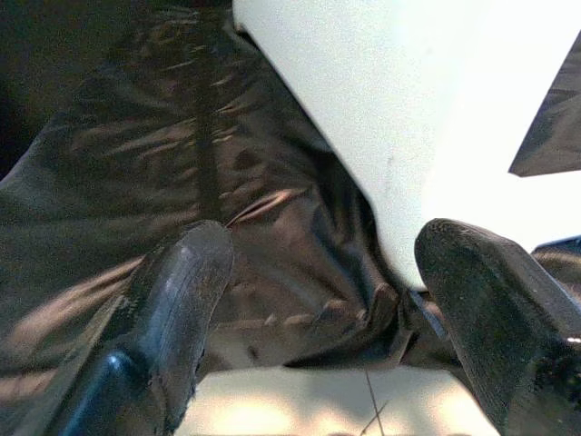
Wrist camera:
I want to know how far the point at (x=150, y=310) is from the camera.

2.5 inches

Give the depth of the point at (x=518, y=331) relative to the camera.

2.5 inches

What depth would a depth sensor at the camera report for the point at (x=468, y=297)?

3.1 inches

Which is nearest the camera out of the point at (x=447, y=314) and the point at (x=526, y=326)?

the point at (x=526, y=326)

